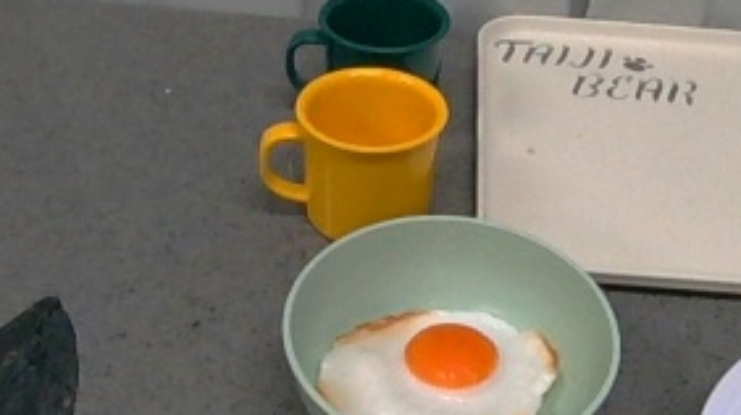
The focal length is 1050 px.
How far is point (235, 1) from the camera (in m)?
0.760
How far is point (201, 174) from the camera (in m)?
0.595
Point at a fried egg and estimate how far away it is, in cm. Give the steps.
Position in the image: (429, 379)
Edge pixels: (323, 361), (544, 392)
Span in pixels = sqrt((544 - 323)**2 + (392 - 361)**2) = 223 px
Actual span ~ 9.4 cm
Depth = focal length * actual span / span in pixels = 1050 * 9.4 / 223 = 44.3 cm
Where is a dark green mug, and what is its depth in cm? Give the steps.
Position in the image: (395, 27)
Edge pixels: (289, 40), (449, 31)
Span in pixels = sqrt((449 - 289)**2 + (40 - 31)**2) = 160 px
Actual span ~ 9.4 cm
Depth = focal length * actual span / span in pixels = 1050 * 9.4 / 160 = 61.7 cm
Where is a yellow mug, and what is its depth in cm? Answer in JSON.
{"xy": [366, 124], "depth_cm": 56.0}
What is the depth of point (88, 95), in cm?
66.2
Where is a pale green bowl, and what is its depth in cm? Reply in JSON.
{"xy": [437, 261], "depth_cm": 47.7}
